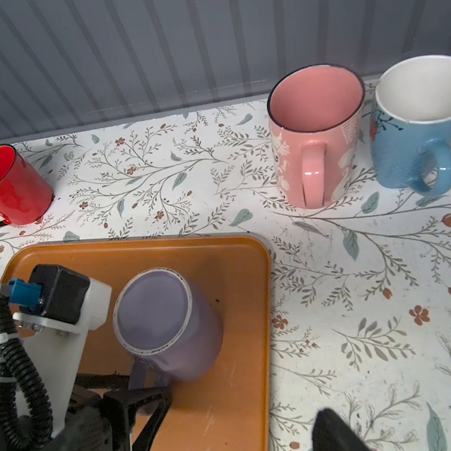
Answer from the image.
For someone standing across from the camera and looking straight back at it, is the blue mug at 428,89 to the left or right of the pink mug at 315,101? Left.
Starting at the middle of the photo, does the path to the blue mug at 428,89 head towards or away from the right border? Towards.
